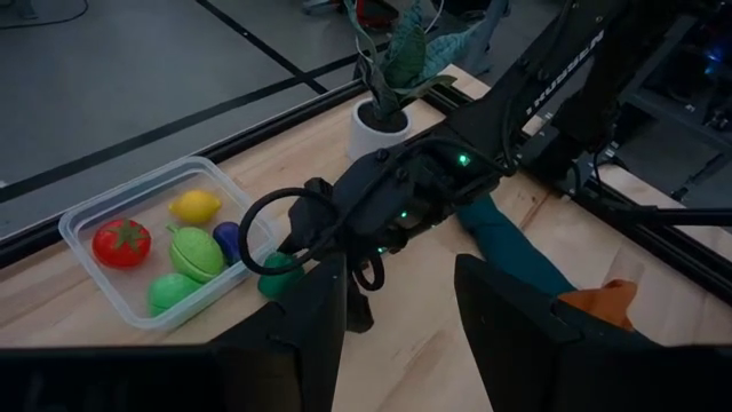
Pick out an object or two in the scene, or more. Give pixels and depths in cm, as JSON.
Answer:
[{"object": "tupperware", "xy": [85, 218], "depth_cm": 39.6}]

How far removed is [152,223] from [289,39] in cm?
244.2

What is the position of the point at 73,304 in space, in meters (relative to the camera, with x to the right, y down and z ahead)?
(-0.315, 0.102, 0.391)

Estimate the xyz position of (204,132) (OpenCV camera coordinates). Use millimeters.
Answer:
(-802, -378, 1799)

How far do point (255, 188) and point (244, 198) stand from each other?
0.345ft

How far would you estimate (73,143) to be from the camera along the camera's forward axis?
1.595 meters

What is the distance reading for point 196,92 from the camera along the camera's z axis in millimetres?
1980

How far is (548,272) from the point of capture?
535 mm

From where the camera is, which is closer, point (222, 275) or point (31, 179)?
point (222, 275)

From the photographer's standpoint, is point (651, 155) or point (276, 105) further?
point (651, 155)

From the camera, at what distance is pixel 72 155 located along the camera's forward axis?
5.099ft

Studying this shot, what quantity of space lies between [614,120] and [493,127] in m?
0.357

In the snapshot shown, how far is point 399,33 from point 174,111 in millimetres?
1712

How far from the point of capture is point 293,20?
277.1 centimetres

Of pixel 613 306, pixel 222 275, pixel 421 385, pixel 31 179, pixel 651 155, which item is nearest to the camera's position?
pixel 222 275

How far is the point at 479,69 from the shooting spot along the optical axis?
2911 mm

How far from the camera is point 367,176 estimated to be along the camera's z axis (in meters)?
0.307

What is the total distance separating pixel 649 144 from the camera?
2.538 m
